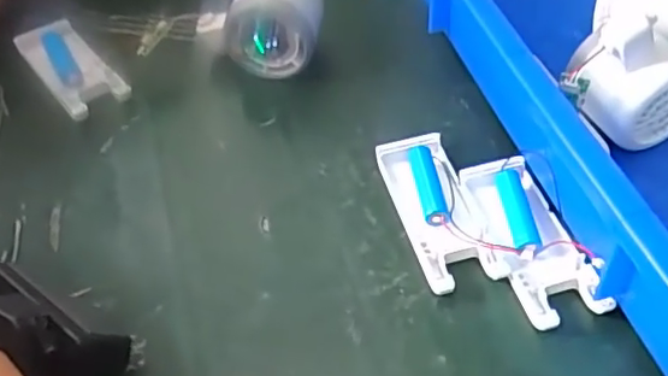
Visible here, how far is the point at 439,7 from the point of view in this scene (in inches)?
16.58

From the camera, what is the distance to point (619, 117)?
349mm

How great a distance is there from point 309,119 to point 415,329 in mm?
159

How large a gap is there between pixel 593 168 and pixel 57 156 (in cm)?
31.8

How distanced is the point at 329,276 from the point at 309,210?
1.83 inches

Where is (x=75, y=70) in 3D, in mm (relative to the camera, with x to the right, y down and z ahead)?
(-172, -78, 464)

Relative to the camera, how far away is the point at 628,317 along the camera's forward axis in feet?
1.014

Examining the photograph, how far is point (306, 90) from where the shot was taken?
0.444 meters

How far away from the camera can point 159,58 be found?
18.86 inches

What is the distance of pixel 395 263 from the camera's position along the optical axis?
34.8 cm

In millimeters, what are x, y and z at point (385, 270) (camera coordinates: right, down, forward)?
(27, 43, 345)

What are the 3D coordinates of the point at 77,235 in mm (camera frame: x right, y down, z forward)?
(-140, 26, 380)

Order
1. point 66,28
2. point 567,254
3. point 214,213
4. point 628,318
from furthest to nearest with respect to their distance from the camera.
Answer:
point 66,28 > point 214,213 > point 567,254 > point 628,318

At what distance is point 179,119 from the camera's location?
0.437 meters

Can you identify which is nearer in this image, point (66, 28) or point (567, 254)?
point (567, 254)

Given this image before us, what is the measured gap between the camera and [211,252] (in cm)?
36.4

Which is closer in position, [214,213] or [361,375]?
[361,375]

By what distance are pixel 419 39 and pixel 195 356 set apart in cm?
26.0

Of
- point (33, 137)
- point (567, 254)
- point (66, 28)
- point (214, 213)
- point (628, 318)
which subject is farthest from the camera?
point (66, 28)

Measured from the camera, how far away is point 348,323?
32.6 centimetres

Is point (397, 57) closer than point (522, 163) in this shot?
No

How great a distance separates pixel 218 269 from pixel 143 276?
0.038m

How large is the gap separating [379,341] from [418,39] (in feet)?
0.751
